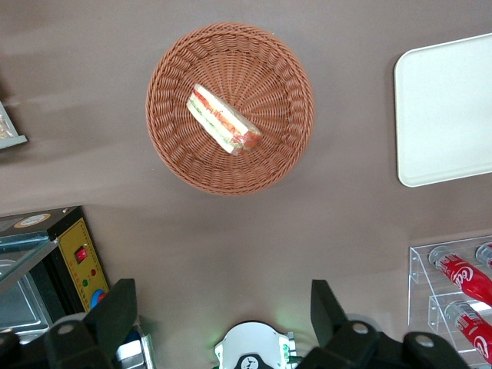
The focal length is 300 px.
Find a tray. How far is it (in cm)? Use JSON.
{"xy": [447, 108], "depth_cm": 57.1}
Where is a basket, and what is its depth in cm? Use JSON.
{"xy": [177, 157], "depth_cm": 56.1}
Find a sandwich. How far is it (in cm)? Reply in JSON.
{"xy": [223, 119], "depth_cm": 47.5}
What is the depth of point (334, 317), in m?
0.11
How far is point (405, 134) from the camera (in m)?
0.59
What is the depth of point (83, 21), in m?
0.52
